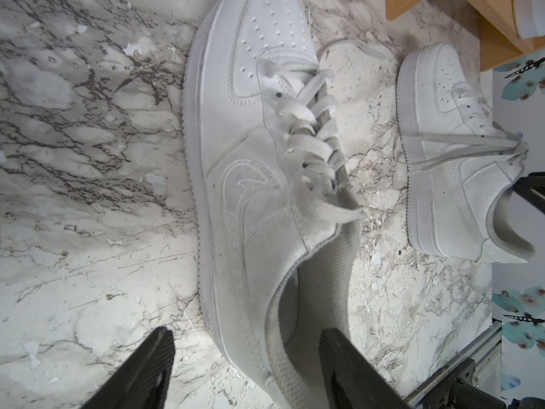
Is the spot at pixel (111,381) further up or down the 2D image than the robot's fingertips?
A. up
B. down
B.
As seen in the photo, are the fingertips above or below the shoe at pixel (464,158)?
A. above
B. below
B.
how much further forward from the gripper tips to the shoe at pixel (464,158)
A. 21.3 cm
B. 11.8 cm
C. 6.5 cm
A.
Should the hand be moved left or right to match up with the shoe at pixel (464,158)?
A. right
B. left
A.
